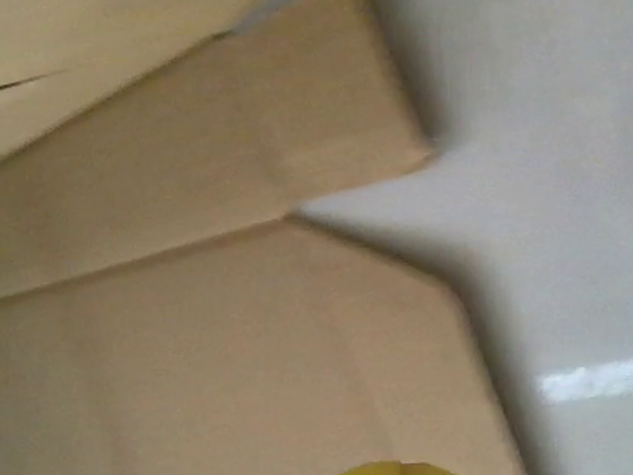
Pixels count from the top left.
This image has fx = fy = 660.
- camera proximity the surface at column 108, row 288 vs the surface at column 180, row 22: The surface at column 180, row 22.
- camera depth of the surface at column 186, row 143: 19.2 cm.
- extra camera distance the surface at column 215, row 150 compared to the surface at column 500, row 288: 3.8 cm.
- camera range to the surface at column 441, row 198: 14.9 cm.
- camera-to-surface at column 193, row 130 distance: 18.9 cm.
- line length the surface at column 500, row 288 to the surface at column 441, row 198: 2.5 cm.
